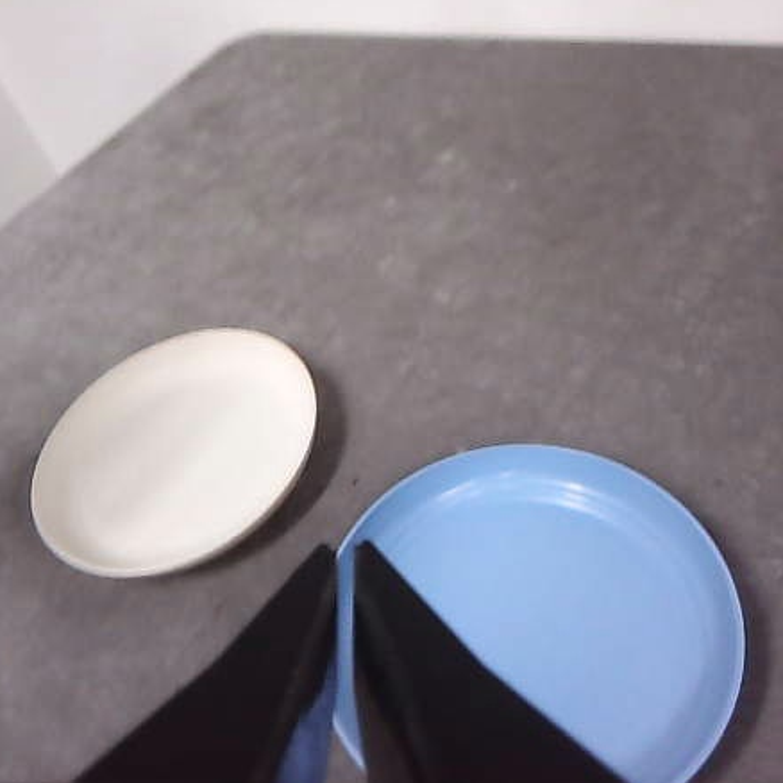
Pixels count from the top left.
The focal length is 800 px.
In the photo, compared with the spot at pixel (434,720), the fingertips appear higher.
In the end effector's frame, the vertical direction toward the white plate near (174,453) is down.
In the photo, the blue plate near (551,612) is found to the right of the gripper.
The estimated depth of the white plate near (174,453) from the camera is 55.3 cm.
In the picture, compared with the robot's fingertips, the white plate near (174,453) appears higher.
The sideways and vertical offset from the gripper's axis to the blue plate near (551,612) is 10.4 cm to the right and 18.4 cm down.
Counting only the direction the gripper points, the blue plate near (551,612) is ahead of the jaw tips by 22.9 cm.
